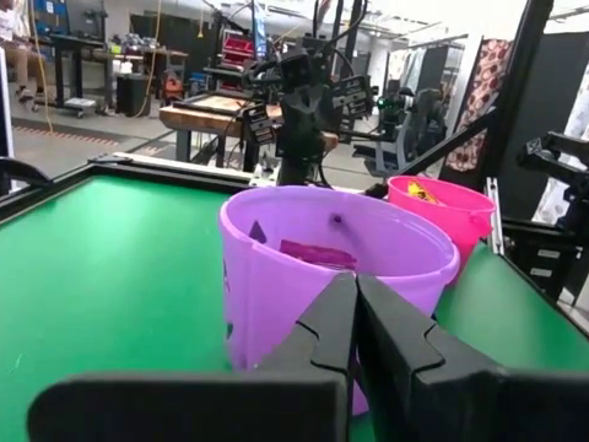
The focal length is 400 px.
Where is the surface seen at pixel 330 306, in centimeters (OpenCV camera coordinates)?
(0.8, 1.8, 8.2)

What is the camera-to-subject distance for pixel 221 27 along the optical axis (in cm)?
415.0

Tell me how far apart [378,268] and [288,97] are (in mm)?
302

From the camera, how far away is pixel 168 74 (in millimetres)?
4570

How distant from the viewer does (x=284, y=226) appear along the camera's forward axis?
14.81 inches

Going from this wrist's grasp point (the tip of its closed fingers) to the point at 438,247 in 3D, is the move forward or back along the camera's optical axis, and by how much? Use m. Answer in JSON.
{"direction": "forward", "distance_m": 0.190}

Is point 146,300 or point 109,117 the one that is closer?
point 146,300

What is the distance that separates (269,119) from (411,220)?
0.32m

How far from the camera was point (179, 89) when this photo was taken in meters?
4.64

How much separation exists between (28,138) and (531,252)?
4136 millimetres

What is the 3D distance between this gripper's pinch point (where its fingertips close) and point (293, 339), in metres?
0.04

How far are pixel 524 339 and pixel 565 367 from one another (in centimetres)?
4.8

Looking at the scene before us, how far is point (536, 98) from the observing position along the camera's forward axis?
3.22 m

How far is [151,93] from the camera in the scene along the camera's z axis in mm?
4837

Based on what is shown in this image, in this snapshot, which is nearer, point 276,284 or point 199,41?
point 276,284

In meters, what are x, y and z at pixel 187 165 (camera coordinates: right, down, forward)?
(-0.224, -0.117, 0.856)

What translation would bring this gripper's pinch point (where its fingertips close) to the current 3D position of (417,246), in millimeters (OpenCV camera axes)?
(85, 1, 217)

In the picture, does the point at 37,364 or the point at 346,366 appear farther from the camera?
the point at 37,364

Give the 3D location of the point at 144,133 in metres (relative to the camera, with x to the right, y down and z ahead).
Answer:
(-1.621, -0.952, 4.437)

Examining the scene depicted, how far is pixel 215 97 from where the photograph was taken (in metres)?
2.36

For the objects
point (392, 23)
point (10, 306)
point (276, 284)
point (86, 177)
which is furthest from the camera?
point (392, 23)

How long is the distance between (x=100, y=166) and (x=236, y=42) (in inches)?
148.68

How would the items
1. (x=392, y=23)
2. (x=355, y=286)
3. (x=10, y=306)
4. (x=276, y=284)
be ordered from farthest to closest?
(x=392, y=23), (x=10, y=306), (x=276, y=284), (x=355, y=286)

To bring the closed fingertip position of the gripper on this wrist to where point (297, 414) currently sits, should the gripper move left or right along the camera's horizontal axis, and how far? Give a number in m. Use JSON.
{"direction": "left", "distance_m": 0.018}

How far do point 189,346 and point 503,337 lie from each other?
335 mm

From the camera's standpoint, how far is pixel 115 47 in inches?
176.23

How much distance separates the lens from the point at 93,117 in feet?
15.76
